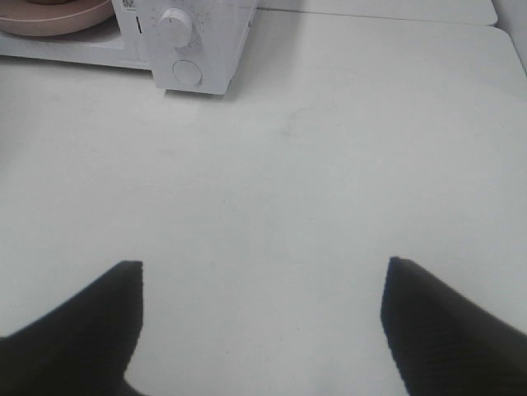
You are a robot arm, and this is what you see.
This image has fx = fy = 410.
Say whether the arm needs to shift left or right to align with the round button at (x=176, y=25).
left
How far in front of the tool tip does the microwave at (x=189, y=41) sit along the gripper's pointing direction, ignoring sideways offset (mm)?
375
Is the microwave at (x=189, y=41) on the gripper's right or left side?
left
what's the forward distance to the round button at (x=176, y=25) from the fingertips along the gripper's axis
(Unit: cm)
36.7
